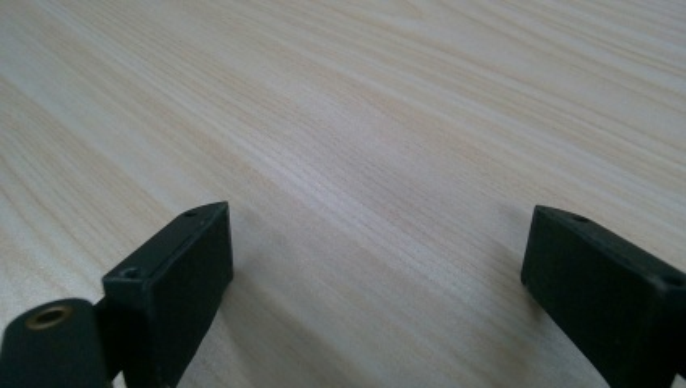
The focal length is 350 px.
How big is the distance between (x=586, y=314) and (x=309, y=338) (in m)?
0.063

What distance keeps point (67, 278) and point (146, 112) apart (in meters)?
0.063

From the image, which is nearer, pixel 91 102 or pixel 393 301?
pixel 393 301

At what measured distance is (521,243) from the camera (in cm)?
10.7

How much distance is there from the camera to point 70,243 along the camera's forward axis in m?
0.107

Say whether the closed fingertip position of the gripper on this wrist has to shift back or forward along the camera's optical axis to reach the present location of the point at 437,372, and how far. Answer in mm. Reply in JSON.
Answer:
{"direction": "back", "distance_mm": 23}

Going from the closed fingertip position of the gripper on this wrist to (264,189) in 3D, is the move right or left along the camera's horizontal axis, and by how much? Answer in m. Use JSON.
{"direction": "left", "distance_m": 0.034}

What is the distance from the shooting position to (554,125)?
12.8 centimetres

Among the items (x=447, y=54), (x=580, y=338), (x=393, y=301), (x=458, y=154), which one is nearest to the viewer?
(x=580, y=338)

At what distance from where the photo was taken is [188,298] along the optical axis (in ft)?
0.220

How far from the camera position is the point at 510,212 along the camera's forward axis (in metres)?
0.111

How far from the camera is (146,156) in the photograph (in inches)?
4.80

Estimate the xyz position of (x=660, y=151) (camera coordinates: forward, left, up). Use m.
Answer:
(0.122, -0.112, 0.015)

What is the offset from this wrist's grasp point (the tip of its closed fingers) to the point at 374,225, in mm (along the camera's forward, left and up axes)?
(-3, -1, -3)

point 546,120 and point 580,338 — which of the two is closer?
point 580,338

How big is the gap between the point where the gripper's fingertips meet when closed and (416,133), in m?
0.036

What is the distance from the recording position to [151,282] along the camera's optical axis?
0.056 metres

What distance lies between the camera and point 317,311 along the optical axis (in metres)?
0.097

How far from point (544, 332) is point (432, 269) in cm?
3.3

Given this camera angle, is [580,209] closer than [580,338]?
No

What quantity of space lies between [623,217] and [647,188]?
0.63 inches

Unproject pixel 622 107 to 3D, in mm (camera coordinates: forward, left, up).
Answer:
(132, -106, 33)

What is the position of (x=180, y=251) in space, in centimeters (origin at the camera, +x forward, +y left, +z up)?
(6.4, 3.0, -1.1)

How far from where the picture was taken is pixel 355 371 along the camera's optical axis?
90 millimetres

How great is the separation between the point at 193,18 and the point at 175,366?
15.1 cm

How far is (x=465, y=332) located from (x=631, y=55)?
0.456ft

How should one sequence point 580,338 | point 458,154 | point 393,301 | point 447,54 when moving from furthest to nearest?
point 447,54 > point 458,154 > point 393,301 > point 580,338
